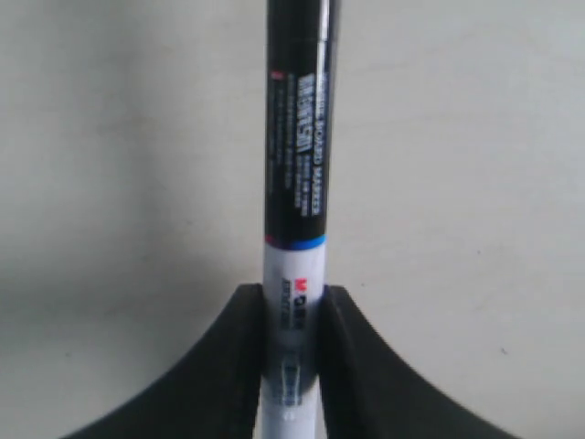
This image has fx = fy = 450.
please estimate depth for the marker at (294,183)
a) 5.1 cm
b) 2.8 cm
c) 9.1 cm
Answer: c) 9.1 cm
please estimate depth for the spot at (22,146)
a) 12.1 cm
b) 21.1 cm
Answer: a) 12.1 cm
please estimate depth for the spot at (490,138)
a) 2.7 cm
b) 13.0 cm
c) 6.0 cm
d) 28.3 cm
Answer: b) 13.0 cm
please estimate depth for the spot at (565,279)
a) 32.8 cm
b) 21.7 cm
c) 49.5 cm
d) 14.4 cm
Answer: d) 14.4 cm
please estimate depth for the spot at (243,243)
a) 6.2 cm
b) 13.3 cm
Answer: b) 13.3 cm
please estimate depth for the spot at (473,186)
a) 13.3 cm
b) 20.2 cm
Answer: a) 13.3 cm
